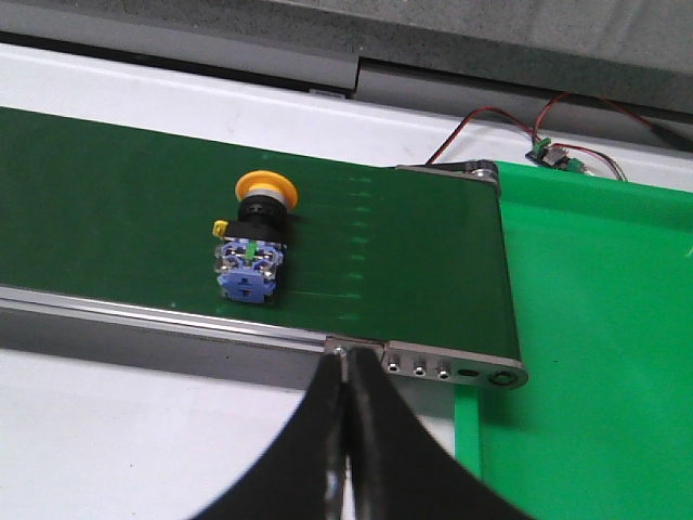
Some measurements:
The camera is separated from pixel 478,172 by 399 mm.
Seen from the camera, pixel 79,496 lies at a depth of 284 mm.
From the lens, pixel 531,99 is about 539 mm away.
